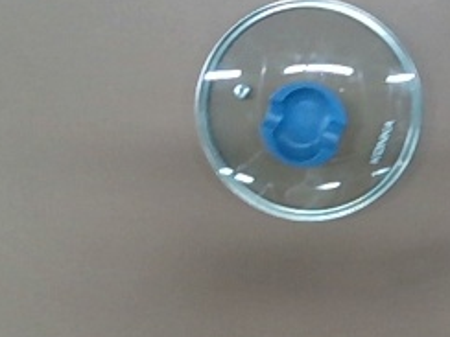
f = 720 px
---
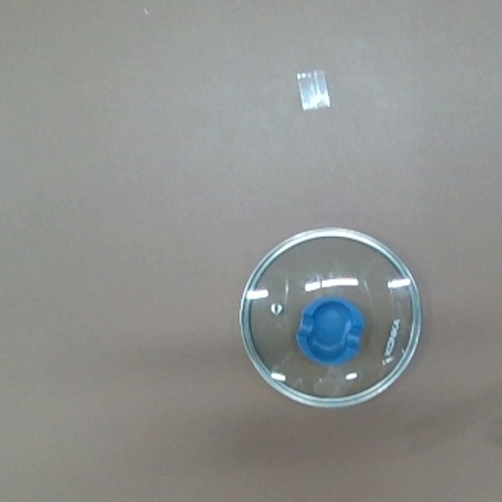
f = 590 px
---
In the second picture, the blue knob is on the right.
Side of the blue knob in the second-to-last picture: right.
